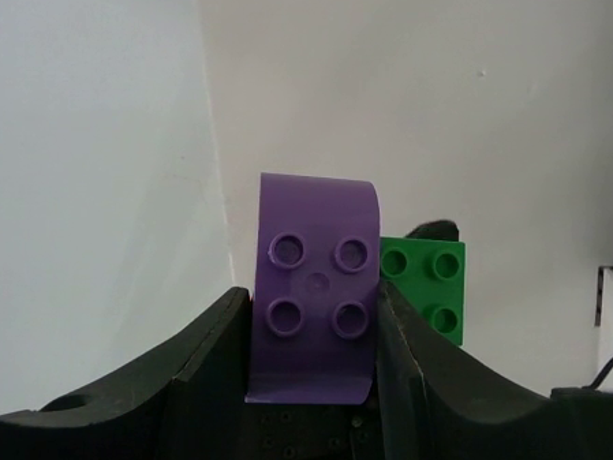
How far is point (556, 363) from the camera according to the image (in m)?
0.80

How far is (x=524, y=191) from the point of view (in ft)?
2.38

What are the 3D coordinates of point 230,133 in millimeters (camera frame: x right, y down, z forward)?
(-110, -141, 791)

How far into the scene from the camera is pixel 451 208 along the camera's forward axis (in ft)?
2.48

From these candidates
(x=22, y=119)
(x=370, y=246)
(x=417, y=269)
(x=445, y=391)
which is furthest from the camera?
(x=22, y=119)

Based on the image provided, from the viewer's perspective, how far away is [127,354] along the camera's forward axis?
97.4 centimetres

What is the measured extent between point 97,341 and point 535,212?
2.513 feet

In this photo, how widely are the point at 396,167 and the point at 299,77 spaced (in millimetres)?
184

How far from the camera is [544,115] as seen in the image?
69.0 cm

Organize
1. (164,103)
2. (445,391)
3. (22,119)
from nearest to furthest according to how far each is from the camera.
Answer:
(445,391) → (164,103) → (22,119)

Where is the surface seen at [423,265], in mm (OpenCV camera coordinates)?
(36, 11, 165)

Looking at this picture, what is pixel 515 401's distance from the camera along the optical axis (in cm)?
6.6

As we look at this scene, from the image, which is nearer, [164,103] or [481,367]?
[481,367]

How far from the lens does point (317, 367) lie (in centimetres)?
13.1

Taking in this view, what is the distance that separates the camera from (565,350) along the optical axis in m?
0.79

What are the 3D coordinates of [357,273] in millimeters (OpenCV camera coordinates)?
(13, 11, 133)

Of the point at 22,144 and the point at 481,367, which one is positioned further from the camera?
the point at 22,144

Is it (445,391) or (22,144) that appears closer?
(445,391)

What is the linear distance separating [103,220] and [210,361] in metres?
0.87

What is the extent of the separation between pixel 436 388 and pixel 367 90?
2.272 ft

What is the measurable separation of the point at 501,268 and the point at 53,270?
742 millimetres

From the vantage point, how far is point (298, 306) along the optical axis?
0.424ft

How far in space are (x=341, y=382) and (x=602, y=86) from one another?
68.1 centimetres
